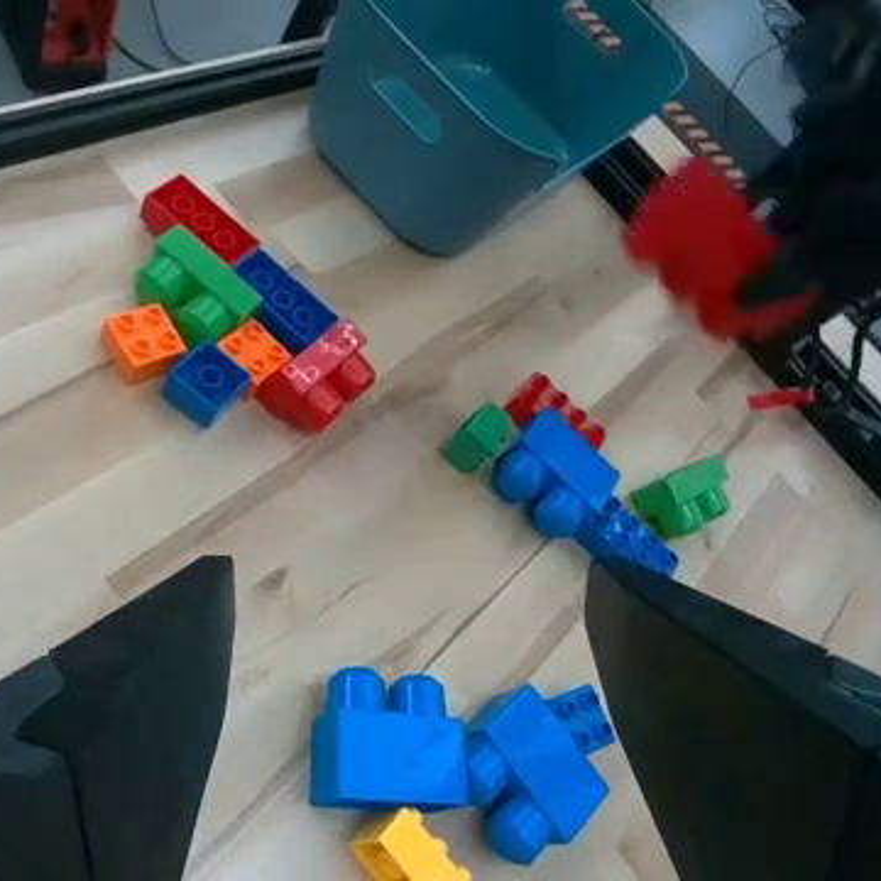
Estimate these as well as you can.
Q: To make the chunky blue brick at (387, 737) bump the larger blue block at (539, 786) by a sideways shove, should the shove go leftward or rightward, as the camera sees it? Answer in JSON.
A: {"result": "rightward"}
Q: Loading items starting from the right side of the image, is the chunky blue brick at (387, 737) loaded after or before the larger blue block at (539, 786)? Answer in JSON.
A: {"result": "after"}
